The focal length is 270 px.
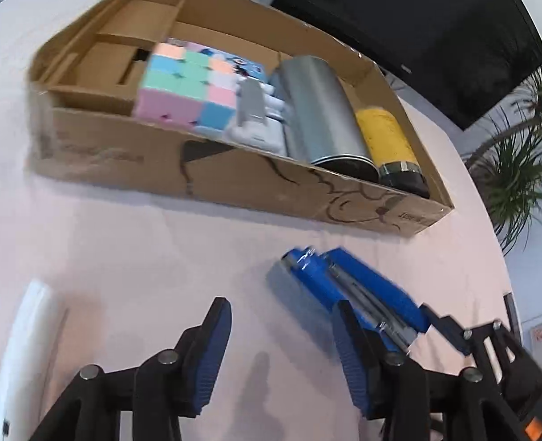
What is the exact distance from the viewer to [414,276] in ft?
0.996

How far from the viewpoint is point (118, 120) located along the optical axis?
0.426 ft

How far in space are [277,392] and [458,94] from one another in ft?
4.074

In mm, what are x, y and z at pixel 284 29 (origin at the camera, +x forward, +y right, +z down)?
(380, 20, -320)

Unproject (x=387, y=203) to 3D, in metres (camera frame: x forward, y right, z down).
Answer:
(0.247, 0.112, -0.016)

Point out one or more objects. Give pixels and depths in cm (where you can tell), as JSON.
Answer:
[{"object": "pastel puzzle cube", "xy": [186, 89], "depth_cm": 13.7}, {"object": "yellow can", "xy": [388, 138], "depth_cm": 25.1}, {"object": "cardboard box", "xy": [235, 174], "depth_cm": 18.8}, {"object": "black screen", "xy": [422, 0]}, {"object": "stapler", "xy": [350, 294]}, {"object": "silver can", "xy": [324, 116], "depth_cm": 22.3}]

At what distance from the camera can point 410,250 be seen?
0.324 m

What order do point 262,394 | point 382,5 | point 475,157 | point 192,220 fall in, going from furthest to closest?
point 475,157 → point 382,5 → point 192,220 → point 262,394

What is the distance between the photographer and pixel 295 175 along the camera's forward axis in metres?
0.196

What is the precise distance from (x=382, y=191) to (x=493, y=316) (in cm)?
43.9

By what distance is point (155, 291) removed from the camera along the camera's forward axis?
167mm

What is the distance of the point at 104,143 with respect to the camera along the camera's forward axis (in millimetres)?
142

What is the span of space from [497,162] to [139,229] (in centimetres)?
148.1

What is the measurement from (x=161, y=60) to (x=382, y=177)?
0.203 meters

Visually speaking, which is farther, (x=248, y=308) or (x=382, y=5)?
(x=382, y=5)

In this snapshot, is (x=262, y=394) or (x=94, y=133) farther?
(x=262, y=394)

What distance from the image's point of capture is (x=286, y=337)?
0.194 meters

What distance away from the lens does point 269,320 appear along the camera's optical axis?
19.5cm
